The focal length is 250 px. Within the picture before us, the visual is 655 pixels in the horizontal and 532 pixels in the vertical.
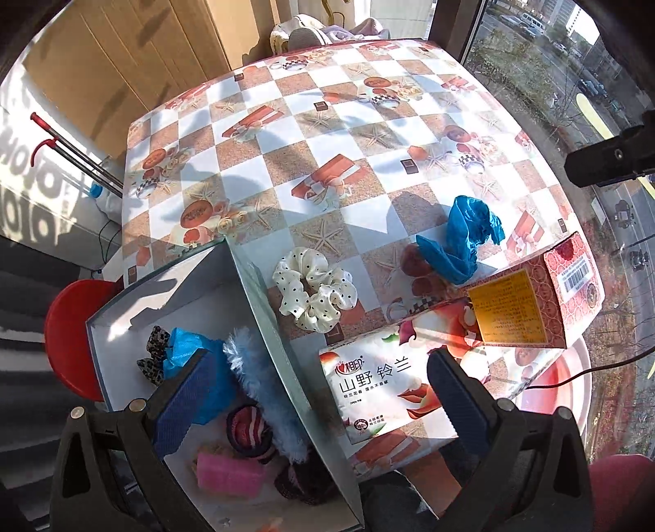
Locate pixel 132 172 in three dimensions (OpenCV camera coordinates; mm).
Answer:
(-346, -195, 332)

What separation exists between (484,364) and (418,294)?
11.2 cm

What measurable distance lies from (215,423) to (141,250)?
0.858ft

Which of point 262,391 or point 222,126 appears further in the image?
point 222,126

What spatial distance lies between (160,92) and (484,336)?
903mm

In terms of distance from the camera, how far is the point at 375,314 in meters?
0.27

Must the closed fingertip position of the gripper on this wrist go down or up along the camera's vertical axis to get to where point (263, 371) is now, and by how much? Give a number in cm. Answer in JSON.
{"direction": "down", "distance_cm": 4.1}

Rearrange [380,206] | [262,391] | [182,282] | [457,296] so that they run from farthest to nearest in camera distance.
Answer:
[380,206] → [457,296] → [182,282] → [262,391]

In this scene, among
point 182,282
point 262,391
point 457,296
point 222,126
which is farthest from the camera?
point 222,126

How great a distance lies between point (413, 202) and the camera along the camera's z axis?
0.30 metres

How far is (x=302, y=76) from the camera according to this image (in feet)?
1.17

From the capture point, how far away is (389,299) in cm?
27.5

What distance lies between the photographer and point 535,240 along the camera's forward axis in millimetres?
281

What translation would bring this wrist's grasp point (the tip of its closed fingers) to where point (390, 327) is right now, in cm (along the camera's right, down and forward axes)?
(6.1, 0.8, 8.3)

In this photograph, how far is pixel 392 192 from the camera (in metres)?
0.30

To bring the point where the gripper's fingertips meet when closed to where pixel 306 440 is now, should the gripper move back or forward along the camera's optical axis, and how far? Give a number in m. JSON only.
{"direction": "forward", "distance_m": 0.043}

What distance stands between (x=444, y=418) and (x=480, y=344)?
0.11 meters

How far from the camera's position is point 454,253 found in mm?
269

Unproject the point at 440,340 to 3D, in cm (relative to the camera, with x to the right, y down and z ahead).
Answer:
(10.5, 5.4, 20.0)

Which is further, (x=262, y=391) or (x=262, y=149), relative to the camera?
(x=262, y=149)

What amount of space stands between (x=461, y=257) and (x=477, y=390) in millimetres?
219

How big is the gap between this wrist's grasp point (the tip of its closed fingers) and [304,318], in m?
0.11

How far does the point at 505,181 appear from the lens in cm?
30.1

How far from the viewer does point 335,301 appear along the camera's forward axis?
23.2 centimetres

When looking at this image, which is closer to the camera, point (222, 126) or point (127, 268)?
point (127, 268)

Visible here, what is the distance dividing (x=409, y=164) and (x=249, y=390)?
1.092 ft

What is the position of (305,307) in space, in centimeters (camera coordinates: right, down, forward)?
(-1.5, 2.7, 23.9)
